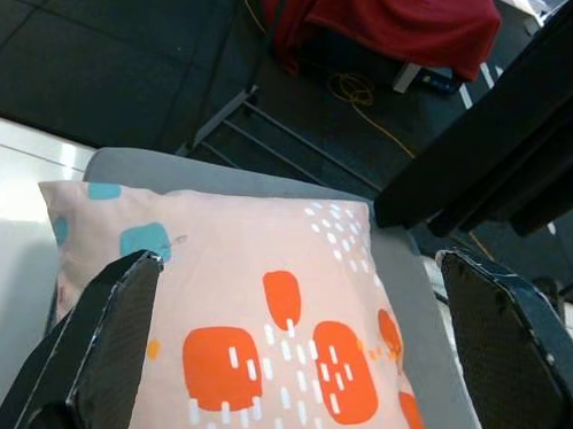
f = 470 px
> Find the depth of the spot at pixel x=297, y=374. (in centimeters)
Somewhere near 39.8 centimeters.
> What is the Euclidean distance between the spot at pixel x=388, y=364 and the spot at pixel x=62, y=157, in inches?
Best guess: 40.9 inches.
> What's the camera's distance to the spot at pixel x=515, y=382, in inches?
I'd say 3.2 inches.
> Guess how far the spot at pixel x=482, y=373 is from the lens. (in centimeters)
Its depth is about 9.1 centimeters.
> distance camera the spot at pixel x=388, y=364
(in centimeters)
I'd say 46.0 centimeters.
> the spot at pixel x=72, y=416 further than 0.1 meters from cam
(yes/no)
No
